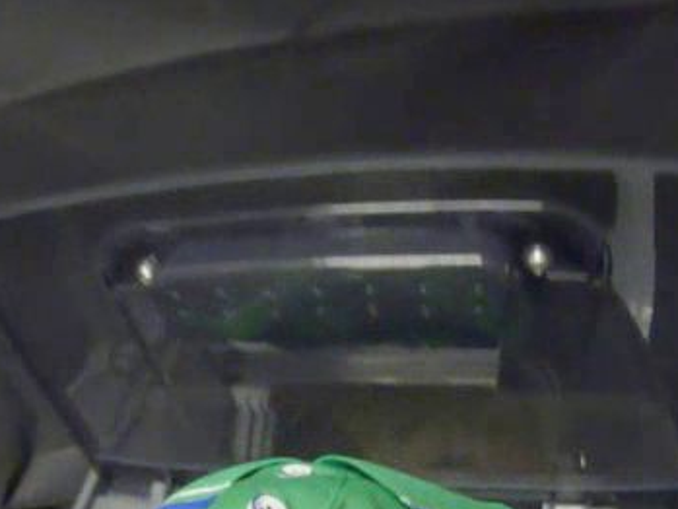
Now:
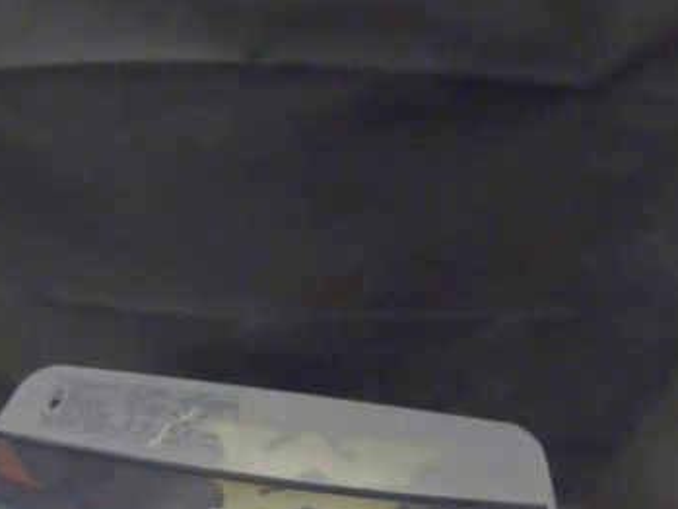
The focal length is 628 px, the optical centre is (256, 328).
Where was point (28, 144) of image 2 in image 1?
[102, 158]
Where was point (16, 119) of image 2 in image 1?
[83, 135]
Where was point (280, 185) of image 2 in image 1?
[369, 159]
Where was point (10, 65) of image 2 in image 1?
[61, 84]
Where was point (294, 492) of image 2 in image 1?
moved
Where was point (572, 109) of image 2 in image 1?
[653, 33]
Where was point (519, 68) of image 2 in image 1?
out of view
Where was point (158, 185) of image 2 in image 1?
[244, 178]
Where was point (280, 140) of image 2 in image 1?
[357, 113]
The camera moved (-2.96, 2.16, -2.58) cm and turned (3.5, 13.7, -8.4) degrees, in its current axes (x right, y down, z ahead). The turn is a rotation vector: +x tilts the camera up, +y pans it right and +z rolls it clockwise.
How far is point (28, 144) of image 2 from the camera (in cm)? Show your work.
Match in image 1: (102, 158)
Lens distortion: too large to triangulate
Depth ~ 54.3 cm
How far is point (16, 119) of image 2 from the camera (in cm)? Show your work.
Match in image 1: (83, 135)
Lens distortion: too large to triangulate
Depth ~ 52.3 cm
